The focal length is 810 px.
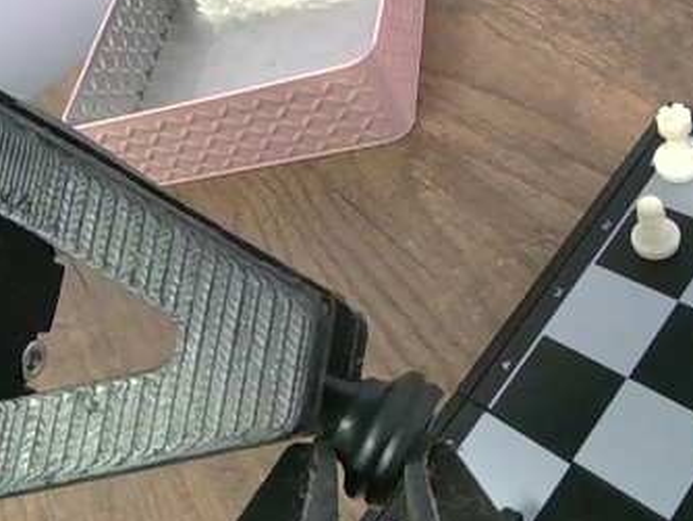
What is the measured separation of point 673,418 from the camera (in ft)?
0.797

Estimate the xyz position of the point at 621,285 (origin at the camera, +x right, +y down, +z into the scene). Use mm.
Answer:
(93, 8, 274)

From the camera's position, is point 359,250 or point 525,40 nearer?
point 359,250

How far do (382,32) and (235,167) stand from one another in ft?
0.340

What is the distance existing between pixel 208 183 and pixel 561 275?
7.76 inches

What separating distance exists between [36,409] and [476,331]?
0.762 ft

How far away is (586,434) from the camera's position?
9.87 inches

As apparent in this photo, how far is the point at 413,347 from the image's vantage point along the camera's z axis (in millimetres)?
312

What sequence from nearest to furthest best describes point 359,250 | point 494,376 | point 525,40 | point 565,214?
point 494,376
point 565,214
point 359,250
point 525,40

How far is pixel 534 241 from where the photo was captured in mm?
317

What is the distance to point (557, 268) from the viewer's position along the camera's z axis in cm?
28.9

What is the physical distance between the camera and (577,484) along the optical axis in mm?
244

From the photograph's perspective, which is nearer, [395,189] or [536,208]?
[536,208]

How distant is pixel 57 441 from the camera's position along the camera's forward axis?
0.087 metres

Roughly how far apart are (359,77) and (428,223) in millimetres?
69

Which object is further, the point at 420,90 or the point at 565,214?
the point at 420,90

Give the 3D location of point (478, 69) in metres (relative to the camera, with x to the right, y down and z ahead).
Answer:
(0.063, -0.092, 0.382)

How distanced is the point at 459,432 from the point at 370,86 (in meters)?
0.158

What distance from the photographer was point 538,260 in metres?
0.311

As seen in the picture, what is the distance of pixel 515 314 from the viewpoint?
284 mm

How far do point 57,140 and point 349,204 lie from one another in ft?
0.907

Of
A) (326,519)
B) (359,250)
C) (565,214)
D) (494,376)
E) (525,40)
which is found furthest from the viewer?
(525,40)

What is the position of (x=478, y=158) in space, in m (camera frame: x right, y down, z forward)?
(0.058, -0.045, 0.351)
